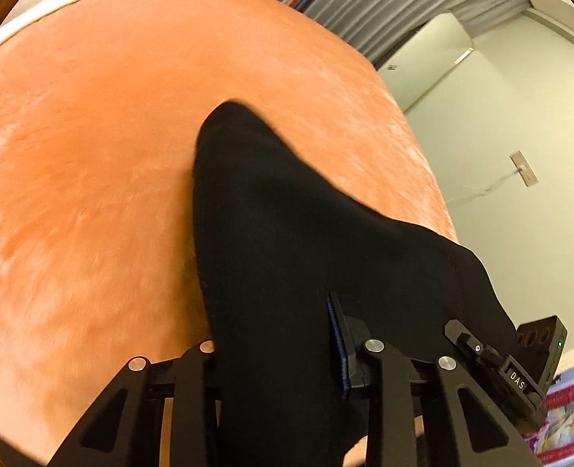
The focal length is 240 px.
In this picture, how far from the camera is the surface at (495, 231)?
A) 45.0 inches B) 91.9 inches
A) 45.0 inches
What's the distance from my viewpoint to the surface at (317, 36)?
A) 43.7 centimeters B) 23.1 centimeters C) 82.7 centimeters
C) 82.7 centimeters
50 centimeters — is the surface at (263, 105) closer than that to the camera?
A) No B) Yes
B) Yes
